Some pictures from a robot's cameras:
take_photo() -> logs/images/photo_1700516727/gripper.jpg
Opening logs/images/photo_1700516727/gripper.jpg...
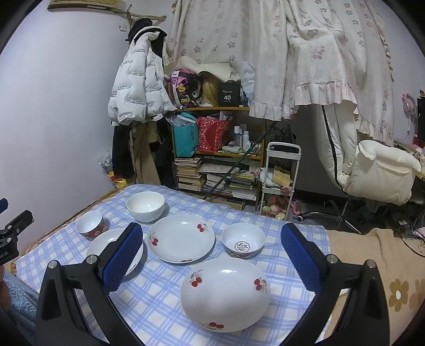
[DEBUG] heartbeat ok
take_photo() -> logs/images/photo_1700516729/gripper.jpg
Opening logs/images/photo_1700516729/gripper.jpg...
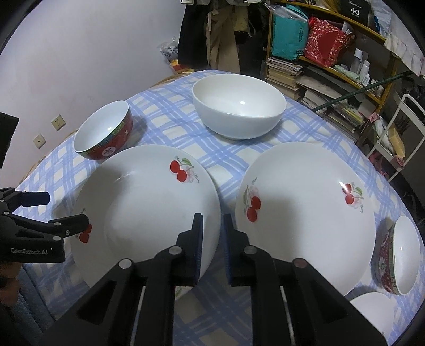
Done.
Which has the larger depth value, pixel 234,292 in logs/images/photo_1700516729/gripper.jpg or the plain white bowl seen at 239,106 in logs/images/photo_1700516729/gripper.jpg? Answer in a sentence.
Seen from the camera, of pixel 234,292 in logs/images/photo_1700516729/gripper.jpg and the plain white bowl seen at 239,106 in logs/images/photo_1700516729/gripper.jpg the further one is the plain white bowl seen at 239,106 in logs/images/photo_1700516729/gripper.jpg.
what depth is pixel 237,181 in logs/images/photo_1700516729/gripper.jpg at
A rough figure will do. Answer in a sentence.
The camera is separated from pixel 237,181 in logs/images/photo_1700516729/gripper.jpg by 19 centimetres.
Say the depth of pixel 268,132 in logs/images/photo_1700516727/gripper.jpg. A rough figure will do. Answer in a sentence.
The z-distance from the camera to pixel 268,132 in logs/images/photo_1700516727/gripper.jpg is 99 centimetres.
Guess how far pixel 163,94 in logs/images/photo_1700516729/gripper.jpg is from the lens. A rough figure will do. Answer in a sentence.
The camera is separated from pixel 163,94 in logs/images/photo_1700516729/gripper.jpg by 32 centimetres.
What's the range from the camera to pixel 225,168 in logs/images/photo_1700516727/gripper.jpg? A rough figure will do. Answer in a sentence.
Seen from the camera, pixel 225,168 in logs/images/photo_1700516727/gripper.jpg lies at a depth of 123 centimetres.
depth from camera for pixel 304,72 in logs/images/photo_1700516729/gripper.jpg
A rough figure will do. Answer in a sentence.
From the lens, pixel 304,72 in logs/images/photo_1700516729/gripper.jpg is about 68 centimetres away.
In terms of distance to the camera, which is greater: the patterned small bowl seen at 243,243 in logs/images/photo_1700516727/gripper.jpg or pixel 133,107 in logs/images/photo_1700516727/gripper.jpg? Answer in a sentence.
From the camera's viewpoint, the farther of the patterned small bowl seen at 243,243 in logs/images/photo_1700516727/gripper.jpg and pixel 133,107 in logs/images/photo_1700516727/gripper.jpg is pixel 133,107 in logs/images/photo_1700516727/gripper.jpg.
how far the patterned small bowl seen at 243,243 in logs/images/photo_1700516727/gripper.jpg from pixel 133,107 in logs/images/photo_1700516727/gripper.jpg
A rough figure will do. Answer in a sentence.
Pixel 133,107 in logs/images/photo_1700516727/gripper.jpg lies at a distance from the patterned small bowl seen at 243,243 in logs/images/photo_1700516727/gripper.jpg of about 93 centimetres.
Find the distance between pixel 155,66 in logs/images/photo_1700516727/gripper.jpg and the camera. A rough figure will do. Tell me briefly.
The scene depth at pixel 155,66 in logs/images/photo_1700516727/gripper.jpg is 96 centimetres.
